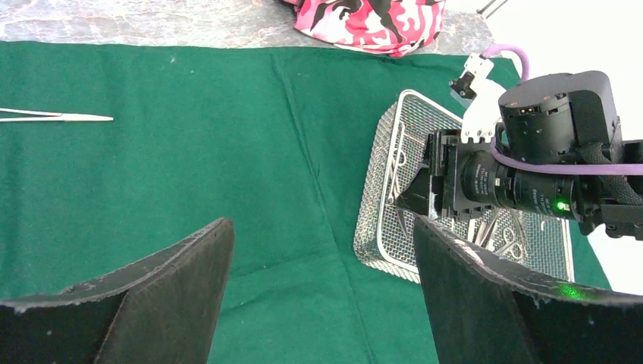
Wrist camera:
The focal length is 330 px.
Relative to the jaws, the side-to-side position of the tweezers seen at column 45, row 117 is 27.3 cm left.
